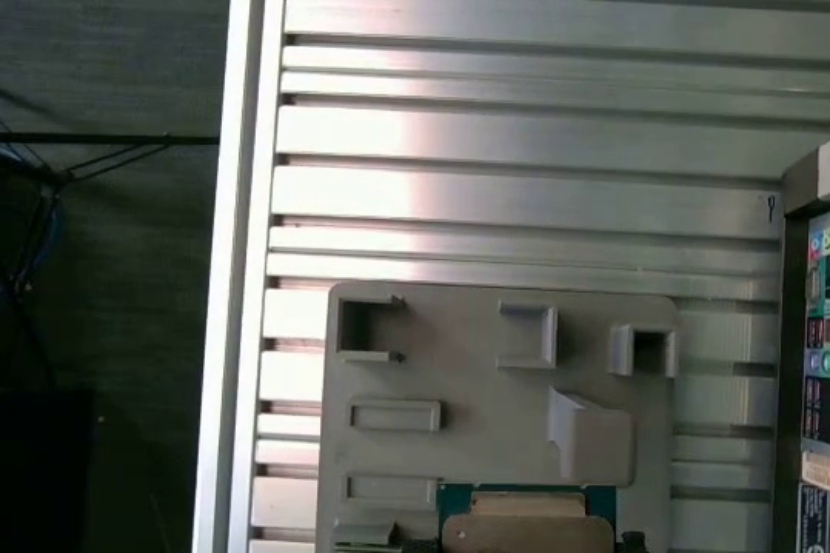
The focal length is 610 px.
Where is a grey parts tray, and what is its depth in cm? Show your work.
Location: (464, 385)
Edges: (322, 445), (668, 463)
Apparent size = sqrt((668 - 322)^2 + (463 - 445)^2) = 346 px
Physical size ≈ 21.6 cm
Depth = focal length * physical size / apparent size = 610 * 21.6 / 346 = 38.1 cm
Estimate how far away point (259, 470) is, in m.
0.390
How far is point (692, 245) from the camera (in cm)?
39.2
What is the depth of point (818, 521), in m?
0.366
